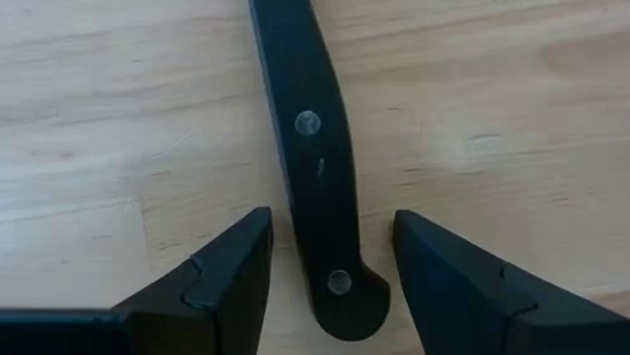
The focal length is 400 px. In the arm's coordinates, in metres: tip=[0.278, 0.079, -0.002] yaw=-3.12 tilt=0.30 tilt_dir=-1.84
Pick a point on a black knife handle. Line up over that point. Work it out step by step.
Black knife handle: pixel (309, 147)
Going straight down, the gripper lands at: (329, 231)
Error right in the image: about -0.009 m
Error up in the image: about 0.023 m
Image right, in the arm's axes = (cos(yaw), sin(yaw)) = (cos(-3.12), sin(-3.12)) = (-1.000, -0.022)
Image up, in the arm's axes = (-sin(yaw), cos(yaw)) = (0.022, -1.000)
Move = error right * image right + error up * image up = -0.009 * (-1.000, -0.022) + 0.023 * (0.022, -1.000) = (0.010, -0.023) m
Target = tip + move = (0.278, 0.079) + (0.010, -0.023) = (0.288, 0.056) m
Length of the move = sqrt(0.010^2 + (-0.023)^2) = 0.025 m
Lined up to begin with (within 0.02 m)? 0.025 >= 0.02, so no
